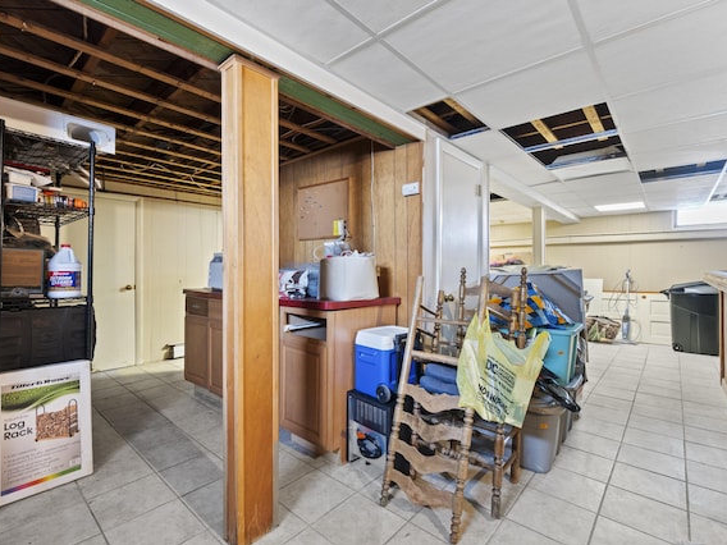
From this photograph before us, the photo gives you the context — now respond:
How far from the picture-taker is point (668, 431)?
2.84 meters

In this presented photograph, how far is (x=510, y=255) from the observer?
28.8 feet

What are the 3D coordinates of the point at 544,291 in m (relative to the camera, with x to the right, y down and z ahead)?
(1.51, 0.16, 3.05)

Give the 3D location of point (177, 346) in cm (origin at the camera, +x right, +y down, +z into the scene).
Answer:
(-265, 105, 514)

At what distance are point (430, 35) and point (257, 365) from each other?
1.78 m

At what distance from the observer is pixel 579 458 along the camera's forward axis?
2.44 m

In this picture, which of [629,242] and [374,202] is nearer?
[374,202]

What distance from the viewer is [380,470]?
2.25m

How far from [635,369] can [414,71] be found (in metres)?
4.72

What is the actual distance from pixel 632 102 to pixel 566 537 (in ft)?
8.75

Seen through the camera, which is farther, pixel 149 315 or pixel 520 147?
pixel 149 315

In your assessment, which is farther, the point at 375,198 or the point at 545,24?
the point at 375,198

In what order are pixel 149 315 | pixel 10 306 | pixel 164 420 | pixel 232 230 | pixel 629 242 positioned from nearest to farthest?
pixel 232 230 → pixel 10 306 → pixel 164 420 → pixel 149 315 → pixel 629 242

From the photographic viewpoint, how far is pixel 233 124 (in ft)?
5.32

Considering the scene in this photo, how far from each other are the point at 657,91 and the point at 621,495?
2452 mm

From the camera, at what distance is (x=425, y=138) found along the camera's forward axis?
285 centimetres

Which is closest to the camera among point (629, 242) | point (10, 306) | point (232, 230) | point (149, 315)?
point (232, 230)

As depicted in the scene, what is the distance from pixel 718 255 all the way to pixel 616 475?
654cm

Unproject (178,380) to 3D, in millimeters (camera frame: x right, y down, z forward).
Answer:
(-2097, 1224, 4098)

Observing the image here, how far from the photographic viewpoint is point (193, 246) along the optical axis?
211 inches

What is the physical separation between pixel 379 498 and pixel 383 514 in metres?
0.14

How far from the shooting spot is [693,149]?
3376 millimetres

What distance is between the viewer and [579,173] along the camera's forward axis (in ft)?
13.8
